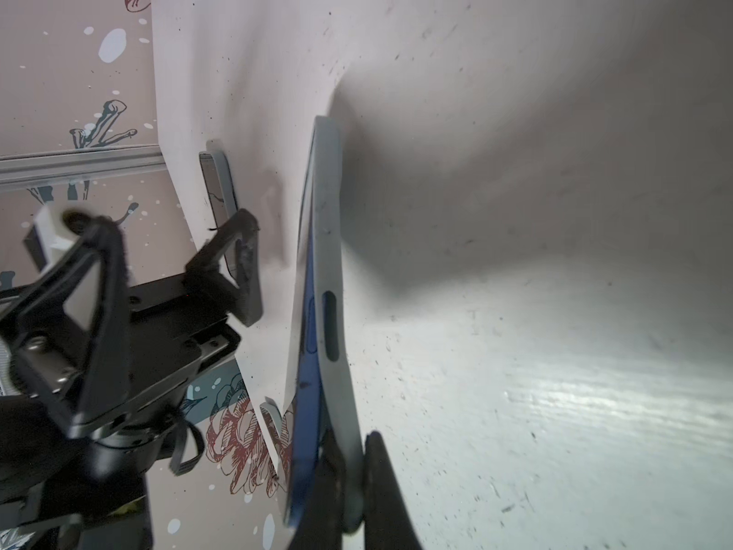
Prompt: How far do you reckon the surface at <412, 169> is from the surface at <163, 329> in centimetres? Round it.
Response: 18

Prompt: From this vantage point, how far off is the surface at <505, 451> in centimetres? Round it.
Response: 14

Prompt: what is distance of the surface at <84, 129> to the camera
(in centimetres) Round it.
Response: 54

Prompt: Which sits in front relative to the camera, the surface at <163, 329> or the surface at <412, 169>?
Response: surface at <412, 169>

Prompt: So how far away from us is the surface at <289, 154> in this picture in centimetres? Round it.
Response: 21

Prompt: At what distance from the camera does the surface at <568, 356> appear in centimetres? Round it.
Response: 10

